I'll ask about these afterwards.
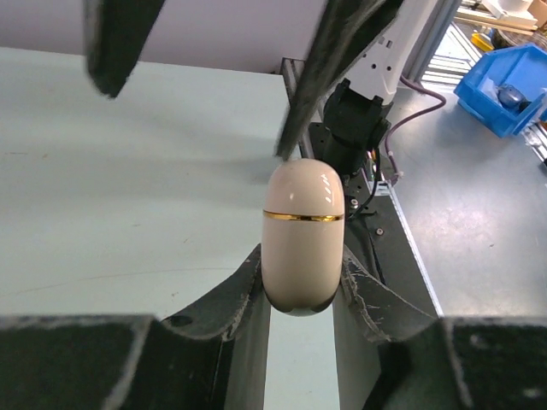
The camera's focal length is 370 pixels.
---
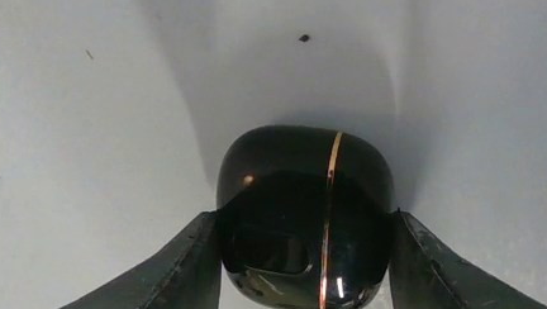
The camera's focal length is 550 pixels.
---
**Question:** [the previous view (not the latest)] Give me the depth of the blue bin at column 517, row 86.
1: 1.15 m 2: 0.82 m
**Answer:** 2

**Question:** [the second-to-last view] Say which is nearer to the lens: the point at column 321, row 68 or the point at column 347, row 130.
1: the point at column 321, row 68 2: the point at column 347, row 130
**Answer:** 1

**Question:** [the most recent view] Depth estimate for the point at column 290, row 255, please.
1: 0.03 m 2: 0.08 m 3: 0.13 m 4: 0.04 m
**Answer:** 3

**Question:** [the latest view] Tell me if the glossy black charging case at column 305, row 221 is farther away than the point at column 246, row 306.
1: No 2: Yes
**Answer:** 1

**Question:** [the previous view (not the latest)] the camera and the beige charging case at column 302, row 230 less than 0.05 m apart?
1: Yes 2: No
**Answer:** 2

